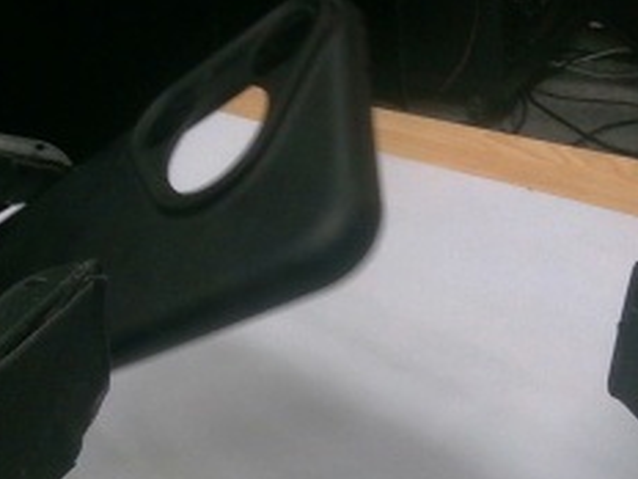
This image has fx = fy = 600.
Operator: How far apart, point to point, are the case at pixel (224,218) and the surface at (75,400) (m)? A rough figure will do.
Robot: roughly 0.05 metres
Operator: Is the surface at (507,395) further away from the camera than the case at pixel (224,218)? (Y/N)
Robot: Y
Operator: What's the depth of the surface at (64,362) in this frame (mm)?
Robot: The camera is 77 millimetres from the surface at (64,362).
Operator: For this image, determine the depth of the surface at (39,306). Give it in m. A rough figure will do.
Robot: Roughly 0.08 metres from the viewpoint.
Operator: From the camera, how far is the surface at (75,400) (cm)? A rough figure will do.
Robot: That's 8 centimetres.
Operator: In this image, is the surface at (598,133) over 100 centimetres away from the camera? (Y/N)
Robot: Y
